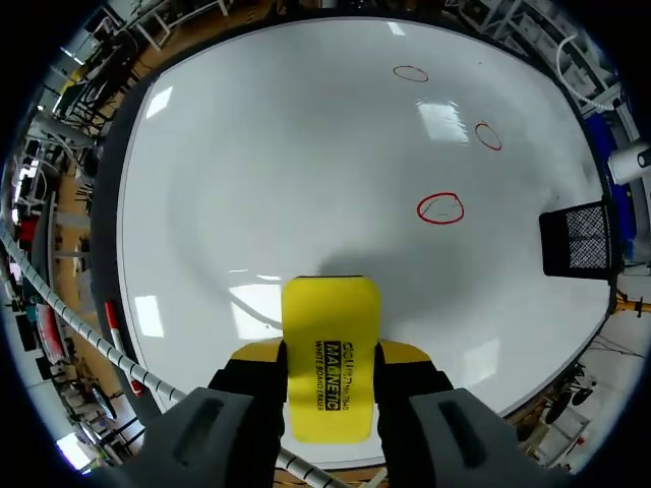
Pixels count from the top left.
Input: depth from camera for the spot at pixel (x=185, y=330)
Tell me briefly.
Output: The spot at pixel (x=185, y=330) sits 6.3 in from the camera.
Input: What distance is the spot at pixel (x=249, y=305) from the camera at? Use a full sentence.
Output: The camera is separated from the spot at pixel (x=249, y=305) by 6.3 in.
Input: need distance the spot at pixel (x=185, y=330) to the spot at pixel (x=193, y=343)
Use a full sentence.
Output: A straight line from the spot at pixel (x=185, y=330) to the spot at pixel (x=193, y=343) would be 0.6 in long.
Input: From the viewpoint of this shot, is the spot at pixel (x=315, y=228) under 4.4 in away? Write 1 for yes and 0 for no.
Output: 0
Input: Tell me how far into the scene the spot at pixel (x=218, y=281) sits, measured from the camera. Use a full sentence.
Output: The z-distance from the camera to the spot at pixel (x=218, y=281) is 6.4 in.
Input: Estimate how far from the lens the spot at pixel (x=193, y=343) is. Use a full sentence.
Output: Looking through the camera, the spot at pixel (x=193, y=343) is about 6.3 in away.
